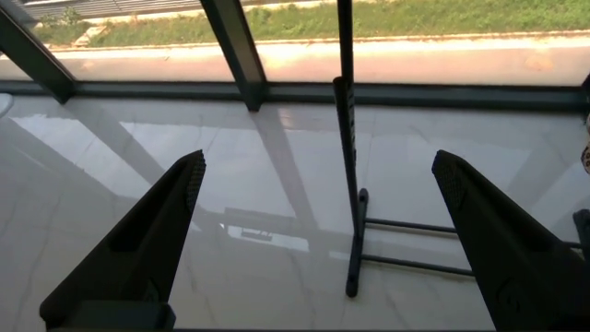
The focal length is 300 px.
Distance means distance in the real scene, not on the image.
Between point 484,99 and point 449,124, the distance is 13.8 cm.
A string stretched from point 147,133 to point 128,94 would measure 26.7 cm.
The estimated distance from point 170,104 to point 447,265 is 121.1 cm.
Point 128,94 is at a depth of 136.8 cm.
